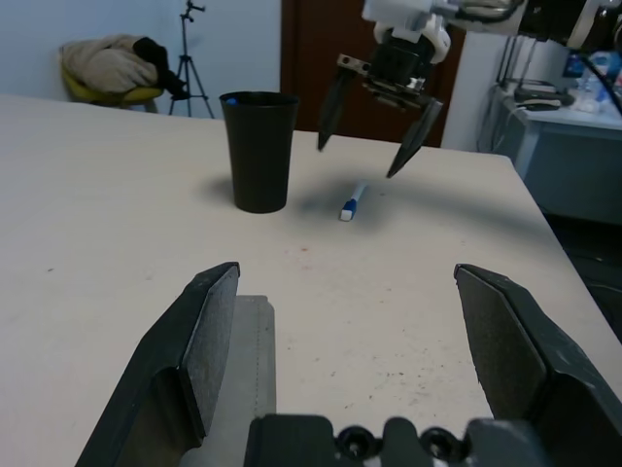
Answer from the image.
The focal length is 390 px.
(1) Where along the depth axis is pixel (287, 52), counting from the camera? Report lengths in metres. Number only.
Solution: 2.032
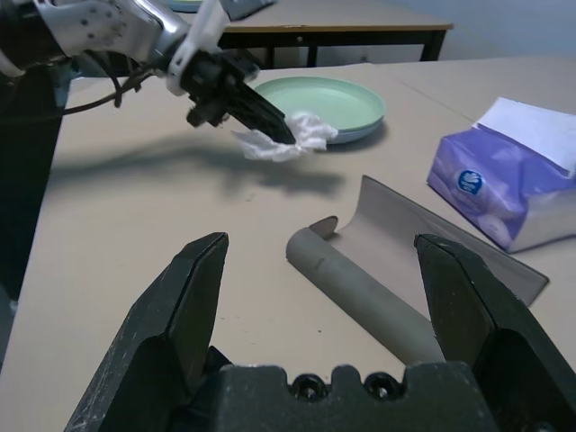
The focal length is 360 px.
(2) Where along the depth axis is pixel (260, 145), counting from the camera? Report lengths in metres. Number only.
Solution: 0.335
